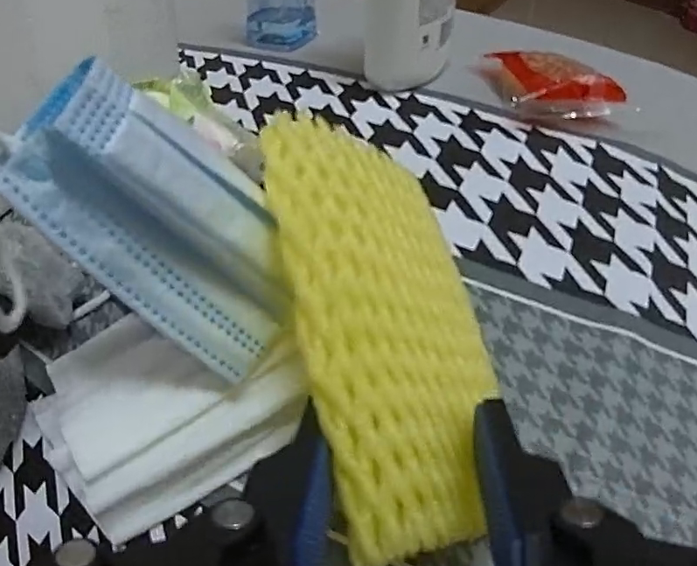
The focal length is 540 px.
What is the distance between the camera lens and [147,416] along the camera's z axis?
13.6 cm

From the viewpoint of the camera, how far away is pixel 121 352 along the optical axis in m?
0.16

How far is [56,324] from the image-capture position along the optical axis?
17.7 cm

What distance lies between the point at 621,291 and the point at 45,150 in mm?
194

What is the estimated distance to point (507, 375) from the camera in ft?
0.55

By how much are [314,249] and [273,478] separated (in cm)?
4.8

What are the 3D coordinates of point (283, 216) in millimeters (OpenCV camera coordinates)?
(-15, -15, 119)

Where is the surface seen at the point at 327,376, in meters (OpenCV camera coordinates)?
(-0.004, 0.018, 0.102)

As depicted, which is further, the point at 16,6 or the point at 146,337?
the point at 16,6

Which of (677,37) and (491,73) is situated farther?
(677,37)

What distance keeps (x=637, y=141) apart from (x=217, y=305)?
0.25 meters

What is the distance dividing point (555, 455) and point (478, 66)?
0.26m

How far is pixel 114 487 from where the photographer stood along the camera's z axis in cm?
12.5

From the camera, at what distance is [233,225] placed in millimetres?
123

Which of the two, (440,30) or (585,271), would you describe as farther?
(440,30)

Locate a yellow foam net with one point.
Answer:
(378, 327)

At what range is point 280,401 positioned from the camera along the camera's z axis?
14.3 cm

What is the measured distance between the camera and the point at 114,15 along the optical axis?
239 mm
